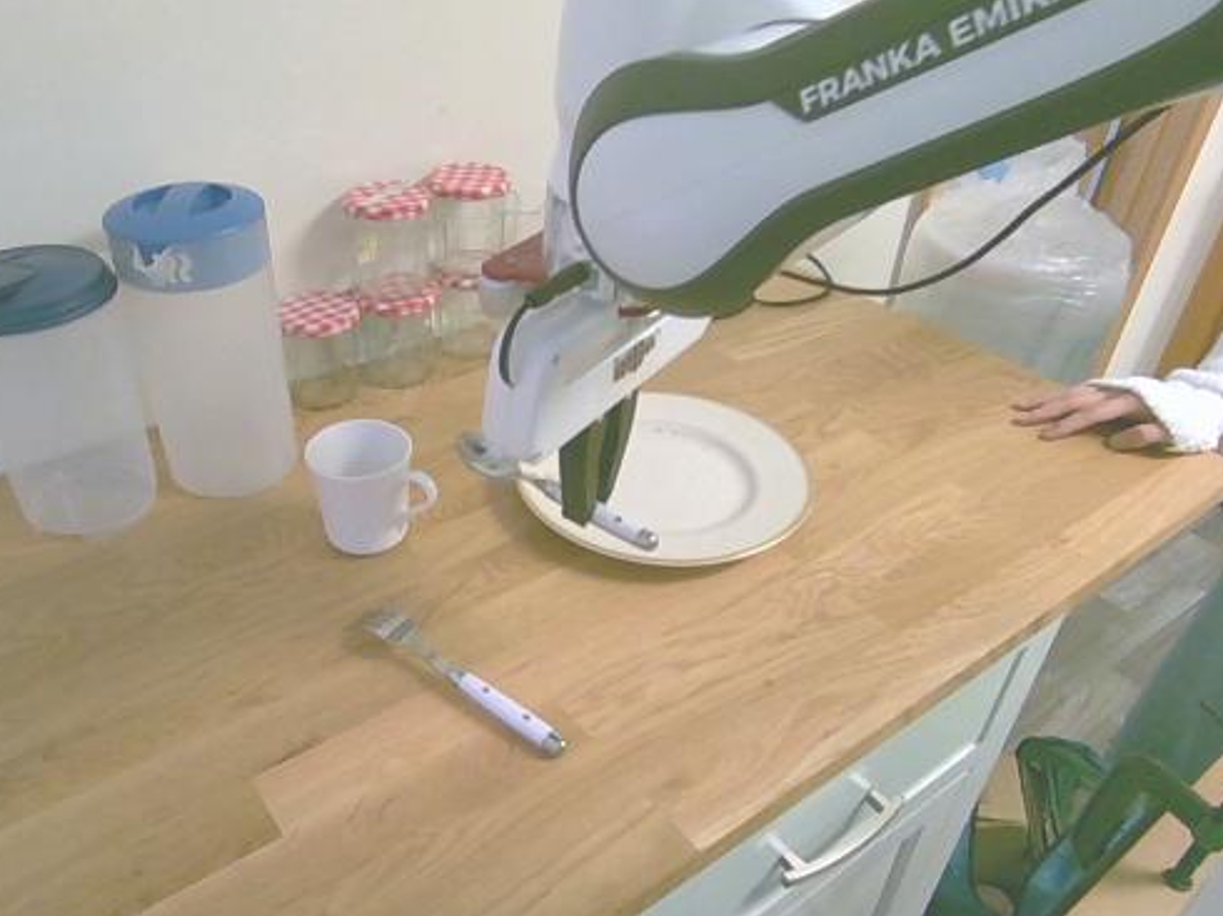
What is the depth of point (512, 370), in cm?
50.0
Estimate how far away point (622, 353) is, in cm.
55.7
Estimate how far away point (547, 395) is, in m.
0.508
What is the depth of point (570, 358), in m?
0.511
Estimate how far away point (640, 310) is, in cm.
53.4
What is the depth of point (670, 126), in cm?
35.3
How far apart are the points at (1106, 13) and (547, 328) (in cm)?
26.9
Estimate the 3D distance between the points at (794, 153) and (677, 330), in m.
0.269
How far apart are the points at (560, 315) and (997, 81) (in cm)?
24.3
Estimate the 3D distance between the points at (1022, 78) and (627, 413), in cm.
33.8
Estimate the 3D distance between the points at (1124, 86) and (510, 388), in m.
0.291
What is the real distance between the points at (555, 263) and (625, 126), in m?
0.163
